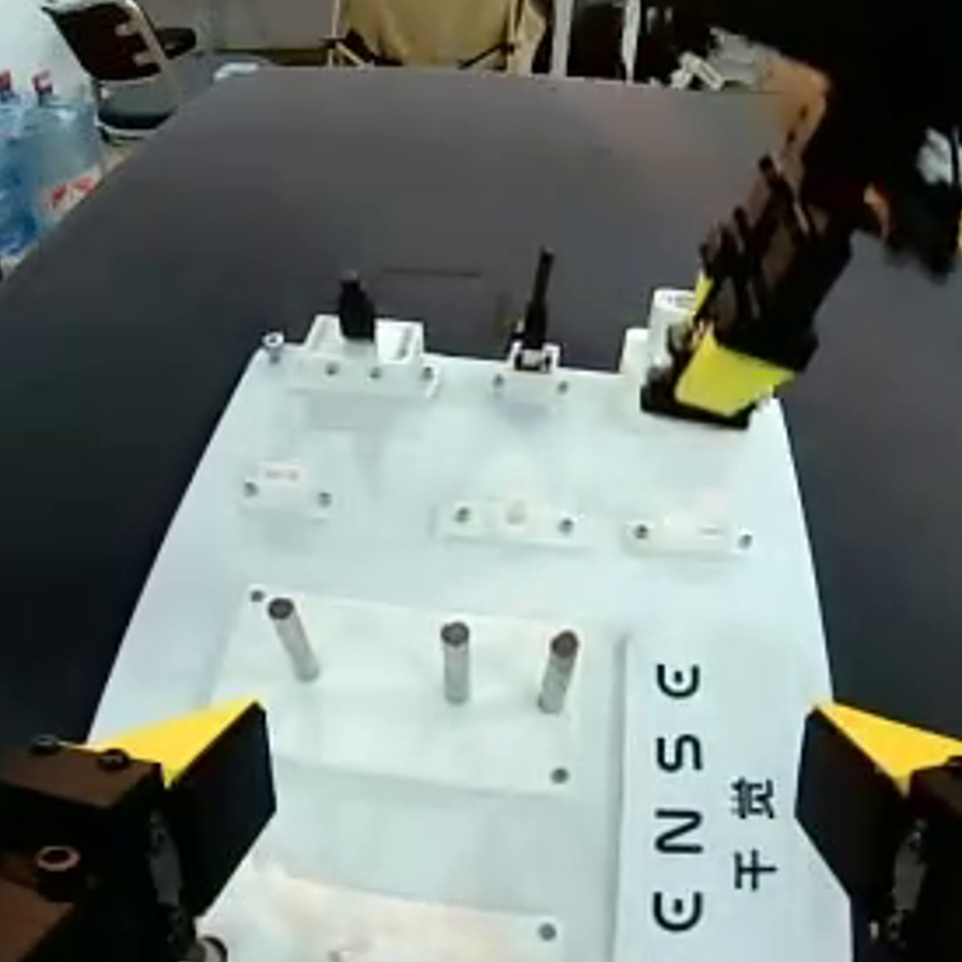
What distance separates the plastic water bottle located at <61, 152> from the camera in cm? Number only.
159.4

